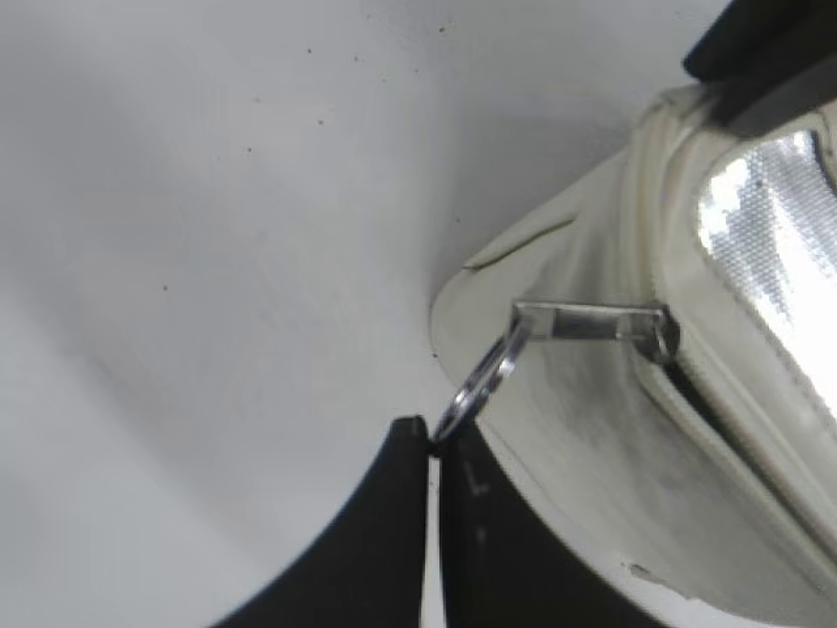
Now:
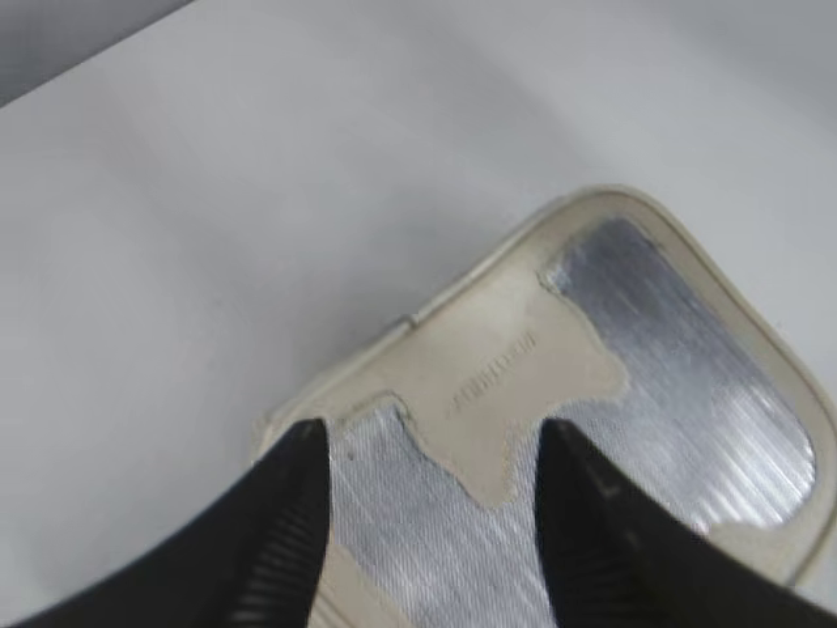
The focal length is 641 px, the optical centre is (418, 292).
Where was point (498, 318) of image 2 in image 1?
out of view
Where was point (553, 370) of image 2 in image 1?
out of view
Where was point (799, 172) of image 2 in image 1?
out of view
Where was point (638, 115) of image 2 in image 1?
out of view
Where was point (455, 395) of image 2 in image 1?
out of view
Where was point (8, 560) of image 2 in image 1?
[52, 340]
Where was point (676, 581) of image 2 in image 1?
on the gripper
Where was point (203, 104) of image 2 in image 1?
out of view
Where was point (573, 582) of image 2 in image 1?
on the gripper
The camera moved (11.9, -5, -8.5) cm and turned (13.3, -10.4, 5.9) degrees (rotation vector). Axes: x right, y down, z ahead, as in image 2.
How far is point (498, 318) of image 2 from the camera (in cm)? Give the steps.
Match in image 1: out of view, so can't triangulate
Depth ≈ 22.5 cm
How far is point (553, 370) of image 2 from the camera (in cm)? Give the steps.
Match in image 1: out of view, so can't triangulate
Depth ≈ 22.2 cm
